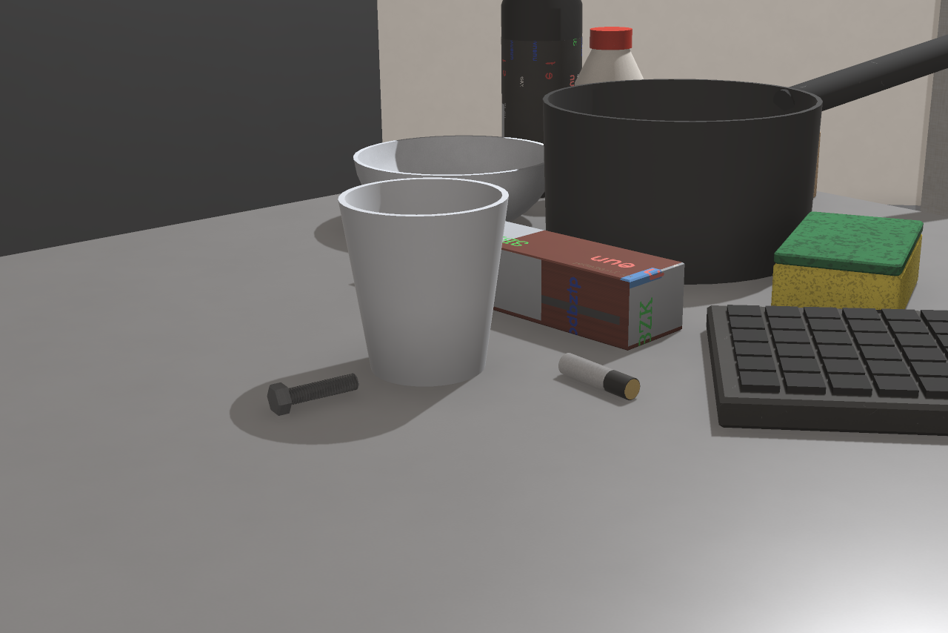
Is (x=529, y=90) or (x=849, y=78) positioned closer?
(x=849, y=78)

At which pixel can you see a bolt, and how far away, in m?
[308,392], 0.569 m

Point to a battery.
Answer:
(599, 376)

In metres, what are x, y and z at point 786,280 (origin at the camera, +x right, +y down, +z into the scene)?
(0.164, -0.019, 0.670)

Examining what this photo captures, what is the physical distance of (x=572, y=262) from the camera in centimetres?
65.5

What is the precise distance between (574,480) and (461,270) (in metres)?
0.122

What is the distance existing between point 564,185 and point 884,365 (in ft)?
0.849

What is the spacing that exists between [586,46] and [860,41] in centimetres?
89.5

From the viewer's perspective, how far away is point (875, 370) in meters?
0.558

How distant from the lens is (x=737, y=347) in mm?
589

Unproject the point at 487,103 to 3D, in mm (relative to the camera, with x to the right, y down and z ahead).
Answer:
(48, -744, 4466)

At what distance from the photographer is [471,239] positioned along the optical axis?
1.866ft

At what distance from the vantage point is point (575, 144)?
74.8 cm

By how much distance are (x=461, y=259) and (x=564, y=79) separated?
396mm

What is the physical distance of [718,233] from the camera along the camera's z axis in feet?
2.399

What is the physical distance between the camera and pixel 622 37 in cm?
89.2

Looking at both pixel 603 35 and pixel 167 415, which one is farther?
pixel 603 35

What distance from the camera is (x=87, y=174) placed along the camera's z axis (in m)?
1.199

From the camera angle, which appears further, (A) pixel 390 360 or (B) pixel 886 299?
(B) pixel 886 299
